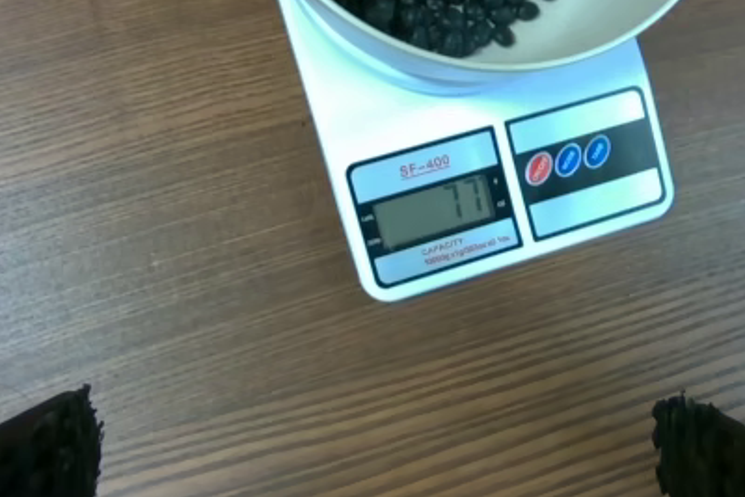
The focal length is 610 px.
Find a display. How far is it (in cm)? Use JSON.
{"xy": [442, 207], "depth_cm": 26.3}
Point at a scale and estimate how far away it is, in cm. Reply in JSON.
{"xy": [485, 177], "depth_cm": 26.6}
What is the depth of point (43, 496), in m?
0.08
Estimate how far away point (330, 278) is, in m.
0.28
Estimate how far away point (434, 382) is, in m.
0.28
